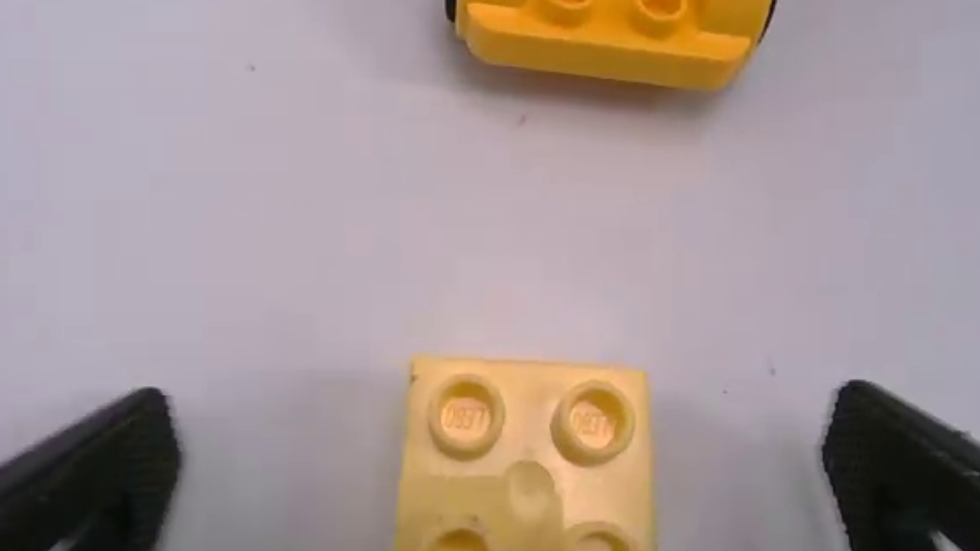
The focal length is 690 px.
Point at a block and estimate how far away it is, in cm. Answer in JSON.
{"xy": [525, 485], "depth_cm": 8.4}
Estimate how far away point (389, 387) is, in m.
0.109
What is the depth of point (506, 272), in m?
0.120
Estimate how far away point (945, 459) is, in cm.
7.1
